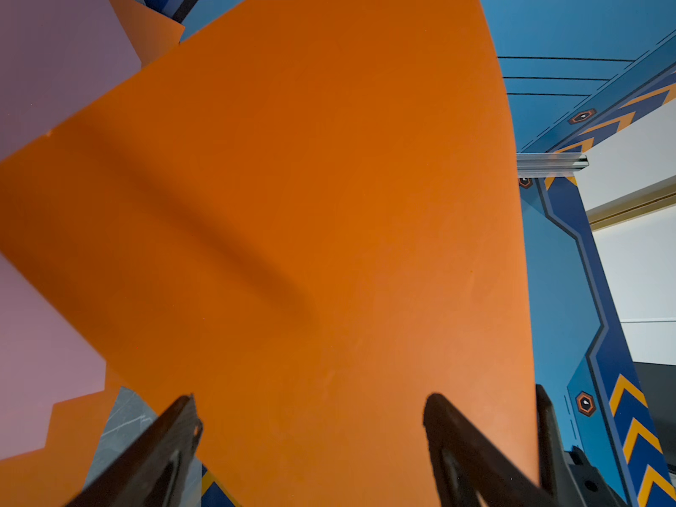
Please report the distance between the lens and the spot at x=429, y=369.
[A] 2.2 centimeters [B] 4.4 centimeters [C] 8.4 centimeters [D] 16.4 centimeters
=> D
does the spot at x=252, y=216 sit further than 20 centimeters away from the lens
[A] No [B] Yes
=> A
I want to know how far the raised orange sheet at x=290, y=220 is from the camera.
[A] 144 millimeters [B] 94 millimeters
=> A
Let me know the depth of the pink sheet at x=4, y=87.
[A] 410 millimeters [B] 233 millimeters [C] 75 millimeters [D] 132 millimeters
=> D
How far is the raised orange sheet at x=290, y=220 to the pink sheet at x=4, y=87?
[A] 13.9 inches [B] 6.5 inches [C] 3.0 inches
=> B
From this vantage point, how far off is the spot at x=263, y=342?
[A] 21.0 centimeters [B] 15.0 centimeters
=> B
